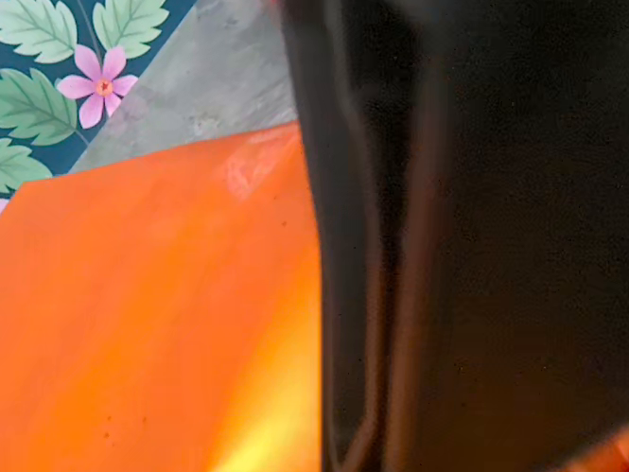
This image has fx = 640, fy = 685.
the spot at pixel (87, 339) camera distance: 14 cm.
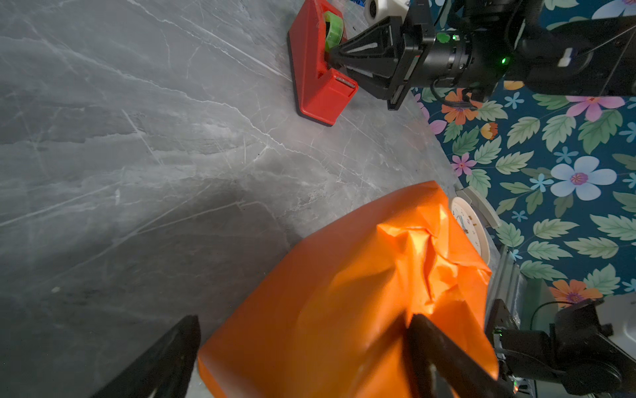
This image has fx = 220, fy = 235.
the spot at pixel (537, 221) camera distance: 54 cm.
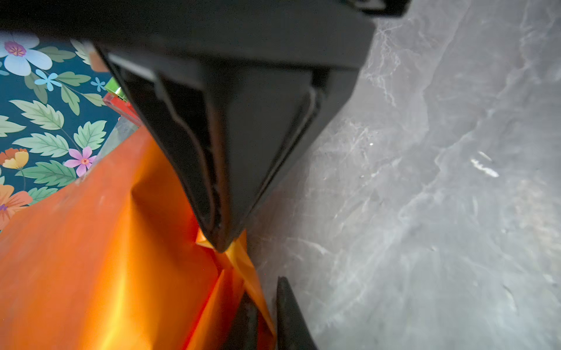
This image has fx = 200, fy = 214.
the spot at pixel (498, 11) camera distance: 13 cm.
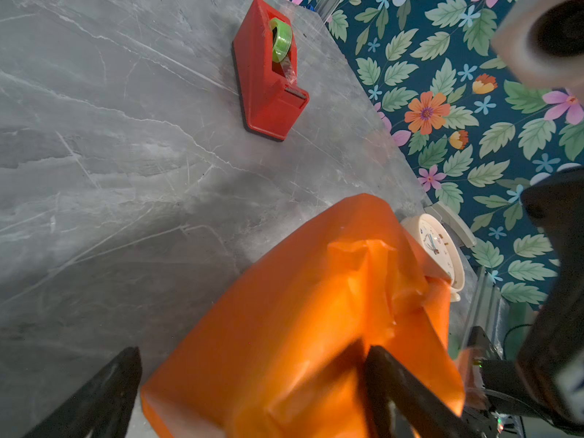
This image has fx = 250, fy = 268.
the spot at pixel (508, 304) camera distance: 65 cm.
